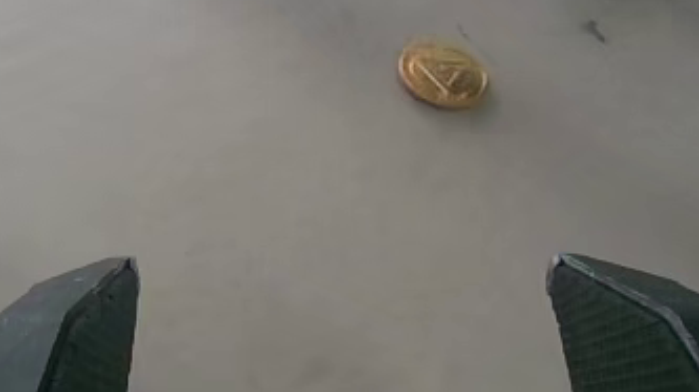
- the gold coin how wide
Tell me briefly.
- The gold coin is approximately 2.3 centimeters in width.
